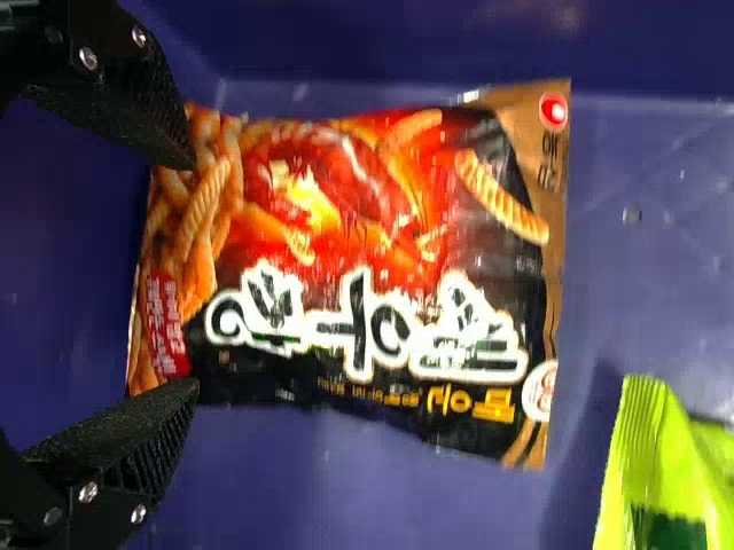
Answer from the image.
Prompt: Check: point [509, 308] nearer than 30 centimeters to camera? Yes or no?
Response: Yes.

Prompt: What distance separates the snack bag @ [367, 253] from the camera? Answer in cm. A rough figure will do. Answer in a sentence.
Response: The depth of the snack bag @ [367, 253] is 19 centimeters.

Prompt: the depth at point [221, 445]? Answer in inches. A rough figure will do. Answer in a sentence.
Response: The estimated depth of point [221, 445] from the camera is 10 inches.

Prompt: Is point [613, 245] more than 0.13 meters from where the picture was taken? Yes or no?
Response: Yes.

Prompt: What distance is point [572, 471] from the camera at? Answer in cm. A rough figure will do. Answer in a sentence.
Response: Point [572, 471] sits 20 centimeters from the camera.

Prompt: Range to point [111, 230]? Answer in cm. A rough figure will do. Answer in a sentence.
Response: The distance between the lens and point [111, 230] is 23 centimeters.

